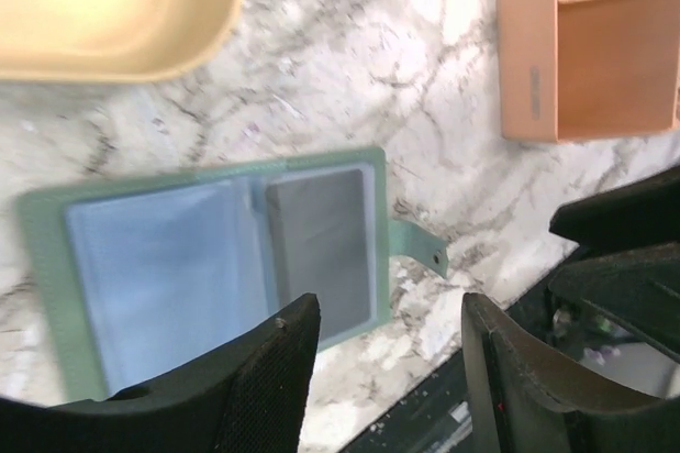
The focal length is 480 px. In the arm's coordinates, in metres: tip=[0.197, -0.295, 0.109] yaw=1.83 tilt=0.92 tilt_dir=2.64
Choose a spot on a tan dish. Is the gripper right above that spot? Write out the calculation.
Tan dish: at (74, 28)
Spot straight below the gripper: (250, 241)
Error right in the picture ≈ -0.056 m
Error up in the picture ≈ 0.084 m
Picture right, in the arm's axes = (cos(yaw), sin(yaw)) = (cos(1.83), sin(1.83)) = (-0.256, 0.967)
Picture up, in the arm's axes = (-sin(yaw), cos(yaw)) = (-0.967, -0.256)
Move = error right · picture right + error up · picture up = -0.056 · (-0.256, 0.967) + 0.084 · (-0.967, -0.256) = (-0.067, -0.076) m
Target = tip + move = (0.197, -0.295) + (-0.067, -0.076) = (0.130, -0.371) m
Distance to move = √((-0.067)² + (-0.076)²) = 0.101 m
Lined up (within 0.02 m)? 0.101 ≥ 0.02, so no
